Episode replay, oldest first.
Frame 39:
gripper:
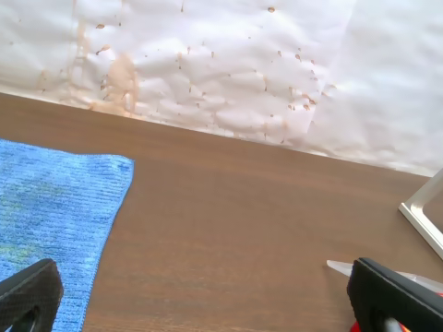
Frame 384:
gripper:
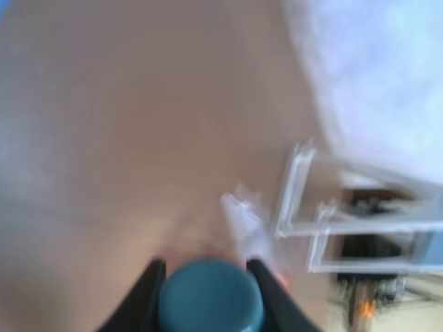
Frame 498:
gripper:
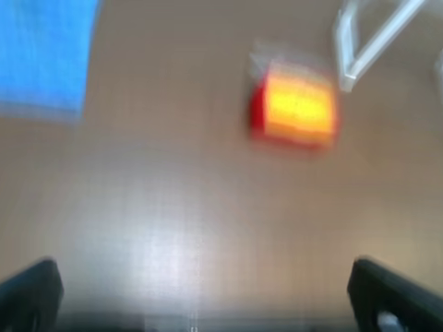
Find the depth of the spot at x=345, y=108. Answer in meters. 0.584
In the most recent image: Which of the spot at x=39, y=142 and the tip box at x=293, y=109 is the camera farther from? tip box at x=293, y=109
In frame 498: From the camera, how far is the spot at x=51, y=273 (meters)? 0.090
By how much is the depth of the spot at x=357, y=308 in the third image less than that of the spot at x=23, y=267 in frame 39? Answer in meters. 0.164
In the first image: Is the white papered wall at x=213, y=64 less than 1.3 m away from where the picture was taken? Yep
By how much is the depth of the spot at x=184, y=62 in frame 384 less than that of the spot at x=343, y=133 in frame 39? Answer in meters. 0.386
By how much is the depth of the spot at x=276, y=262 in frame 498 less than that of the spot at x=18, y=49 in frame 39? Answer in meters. 0.091
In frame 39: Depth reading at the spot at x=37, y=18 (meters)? 0.502
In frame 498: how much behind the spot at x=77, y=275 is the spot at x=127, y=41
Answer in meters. 0.123
